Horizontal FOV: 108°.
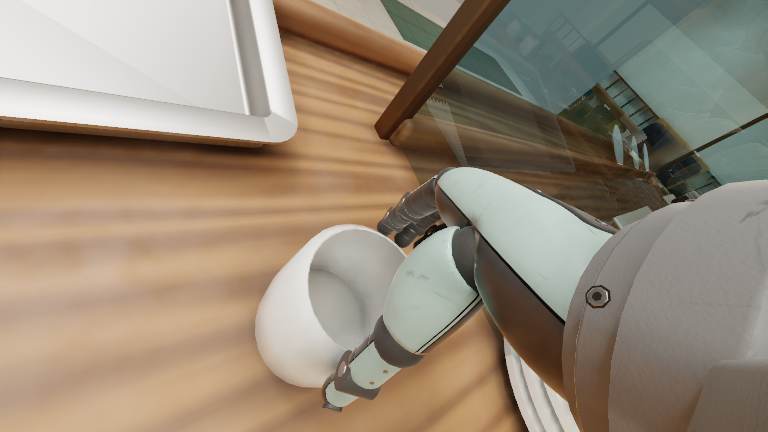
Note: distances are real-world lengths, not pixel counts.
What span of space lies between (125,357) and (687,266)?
0.795ft

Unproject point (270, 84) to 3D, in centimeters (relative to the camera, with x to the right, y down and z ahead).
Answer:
(-10.7, -12.4, 26.4)

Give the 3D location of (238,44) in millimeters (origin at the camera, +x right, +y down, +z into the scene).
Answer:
(-159, -187, 306)

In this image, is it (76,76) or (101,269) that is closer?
(101,269)

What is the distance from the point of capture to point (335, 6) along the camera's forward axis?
2998 millimetres

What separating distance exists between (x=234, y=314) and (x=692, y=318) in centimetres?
23.4

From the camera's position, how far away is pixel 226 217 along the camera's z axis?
0.238 meters

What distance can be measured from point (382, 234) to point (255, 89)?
0.203m

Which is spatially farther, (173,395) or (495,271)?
(173,395)

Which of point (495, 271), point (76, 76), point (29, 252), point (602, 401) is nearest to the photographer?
point (602, 401)

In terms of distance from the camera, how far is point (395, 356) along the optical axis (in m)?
0.103

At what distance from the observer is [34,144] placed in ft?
0.627

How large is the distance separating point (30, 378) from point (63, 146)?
5.97 inches

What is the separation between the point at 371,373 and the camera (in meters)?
0.113

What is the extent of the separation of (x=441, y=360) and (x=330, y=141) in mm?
284

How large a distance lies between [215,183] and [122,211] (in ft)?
0.216

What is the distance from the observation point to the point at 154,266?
19.4 centimetres

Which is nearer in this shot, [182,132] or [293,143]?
[182,132]

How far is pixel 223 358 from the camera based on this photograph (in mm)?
189

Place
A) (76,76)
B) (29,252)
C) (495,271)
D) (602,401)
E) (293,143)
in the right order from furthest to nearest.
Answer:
(293,143)
(76,76)
(29,252)
(495,271)
(602,401)

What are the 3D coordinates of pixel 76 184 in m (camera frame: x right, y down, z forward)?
(-0.211, -0.022, 0.193)

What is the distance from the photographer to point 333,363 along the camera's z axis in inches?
5.74

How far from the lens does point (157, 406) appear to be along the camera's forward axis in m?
0.162
